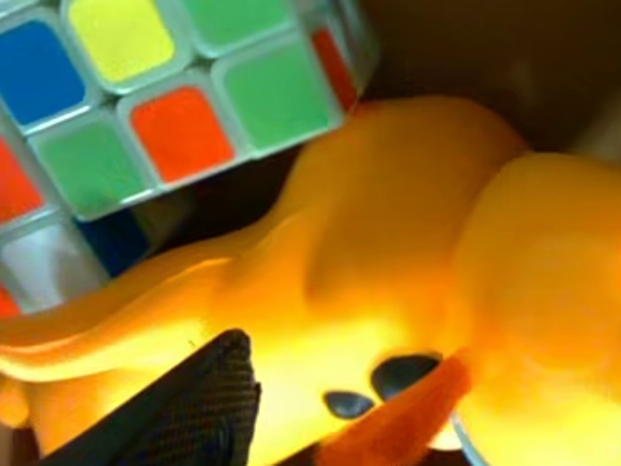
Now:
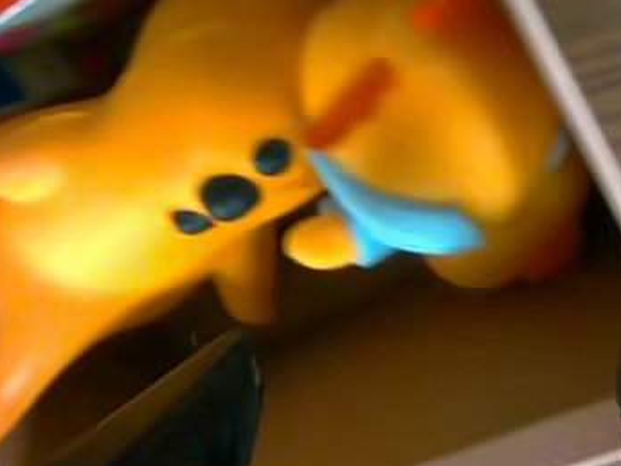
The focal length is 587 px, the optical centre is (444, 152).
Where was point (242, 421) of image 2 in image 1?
on the gripper
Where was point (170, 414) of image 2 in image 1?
on the gripper
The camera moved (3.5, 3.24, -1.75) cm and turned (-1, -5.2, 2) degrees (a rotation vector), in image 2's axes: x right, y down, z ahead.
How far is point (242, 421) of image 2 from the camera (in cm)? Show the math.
In image 1: it moves with the camera, so can't triangulate
Estimated depth ≈ 9.1 cm
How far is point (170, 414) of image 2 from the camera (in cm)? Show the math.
In image 1: it moves with the camera, so can't triangulate
Estimated depth ≈ 6.8 cm
